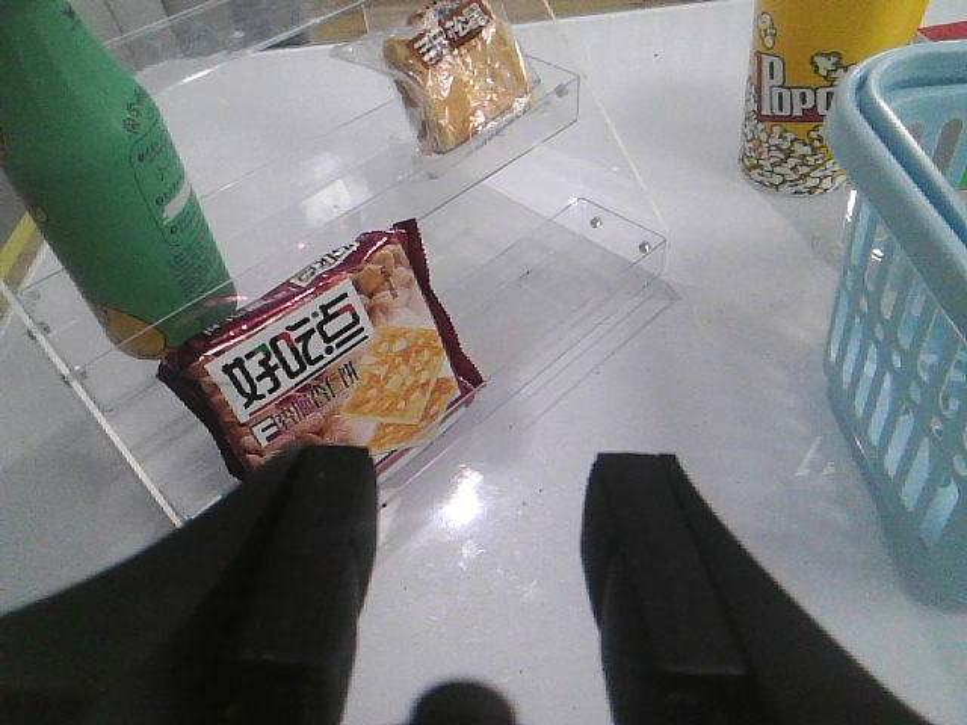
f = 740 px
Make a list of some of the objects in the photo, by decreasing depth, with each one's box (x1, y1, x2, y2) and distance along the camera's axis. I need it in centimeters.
- clear acrylic shelf: [0, 2, 665, 526], 57.2 cm
- yellow popcorn canister: [739, 0, 928, 195], 49.5 cm
- brown wrapped snack: [384, 0, 532, 153], 43.6 cm
- brown wrapped snack: [159, 221, 482, 477], 37.6 cm
- blue plastic basket: [825, 41, 967, 601], 34.6 cm
- green chip canister: [0, 0, 234, 358], 29.3 cm

